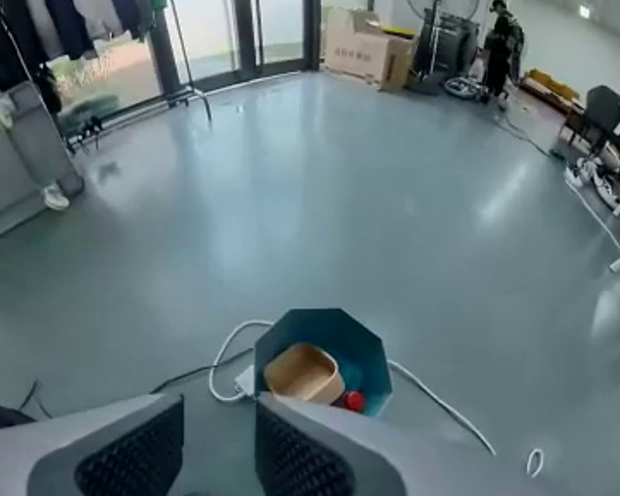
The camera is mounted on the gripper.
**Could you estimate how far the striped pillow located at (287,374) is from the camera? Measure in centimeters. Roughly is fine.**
Not in view.

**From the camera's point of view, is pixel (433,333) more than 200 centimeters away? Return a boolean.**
False

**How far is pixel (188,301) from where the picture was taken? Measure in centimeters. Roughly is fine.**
72 centimeters.

